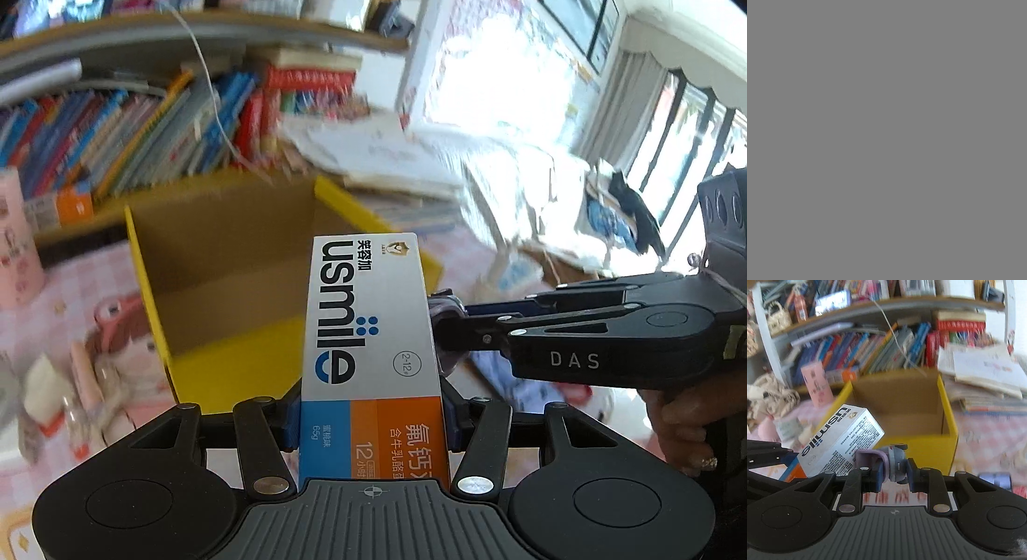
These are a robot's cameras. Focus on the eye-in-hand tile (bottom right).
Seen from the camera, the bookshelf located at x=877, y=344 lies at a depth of 58.2 cm.
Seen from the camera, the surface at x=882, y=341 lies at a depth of 56.4 cm.
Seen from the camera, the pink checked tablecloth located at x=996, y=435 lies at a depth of 34.5 cm.
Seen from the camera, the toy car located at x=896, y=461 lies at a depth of 13.7 cm.
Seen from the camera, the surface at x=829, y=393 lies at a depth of 57.8 cm.
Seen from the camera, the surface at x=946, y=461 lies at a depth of 25.4 cm.
